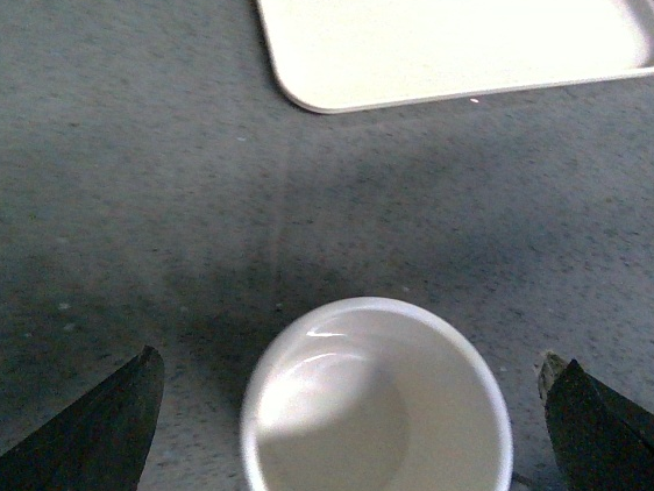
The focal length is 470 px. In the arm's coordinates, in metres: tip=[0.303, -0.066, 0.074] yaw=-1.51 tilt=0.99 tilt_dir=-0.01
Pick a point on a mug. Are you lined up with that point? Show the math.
Mug: at (377, 439)
Going straight down, the gripper lands at: (289, 436)
Error right in the image ≈ 0.043 m
Error up in the image ≈ -0.001 m
Image right, in the arm's axes = (cos(yaw), sin(yaw)) = (cos(-1.51), sin(-1.51)) = (0.061, -0.998)
Image up, in the arm's axes = (-sin(yaw), cos(yaw)) = (0.998, 0.061)
Move = error right × image right + error up × image up = 0.043 × (0.061, -0.998) + (-0.001) × (0.998, 0.061) = (0.002, -0.043) m
Target = tip + move = (0.303, -0.066) + (0.002, -0.043) = (0.305, -0.109) m
Distance to move = √(0.002² + (-0.043)²) = 0.043 m
Lined up (within 0.02 m)? 0.043 ≥ 0.02, so no
